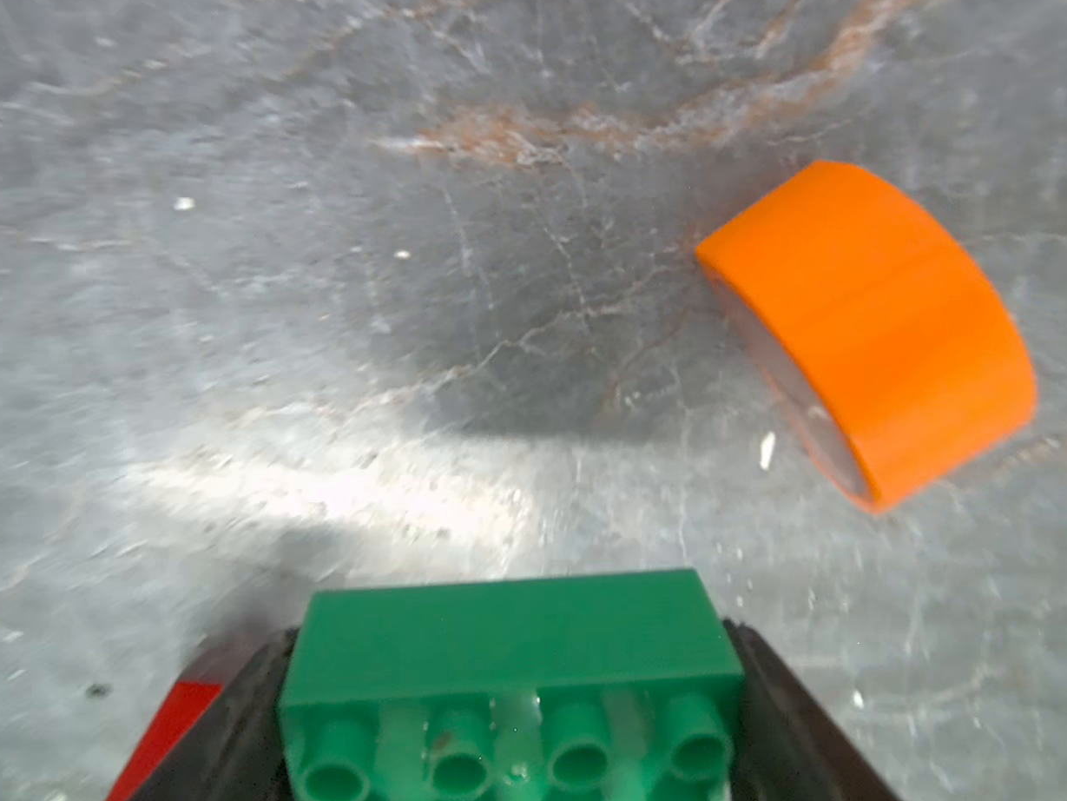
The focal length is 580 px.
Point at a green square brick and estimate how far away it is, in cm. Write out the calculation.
Position in the image: (498, 714)
Edges: (280, 710), (737, 710)
Span in pixels = 737 − 280 = 457 px
Physical span ≈ 6.2 cm
Depth = focal length × physical span ÷ span in pixels = 580 × 6.2 ÷ 457 = 7.9 cm
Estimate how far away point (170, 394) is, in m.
0.136
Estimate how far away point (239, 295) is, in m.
0.130
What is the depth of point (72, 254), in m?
0.126
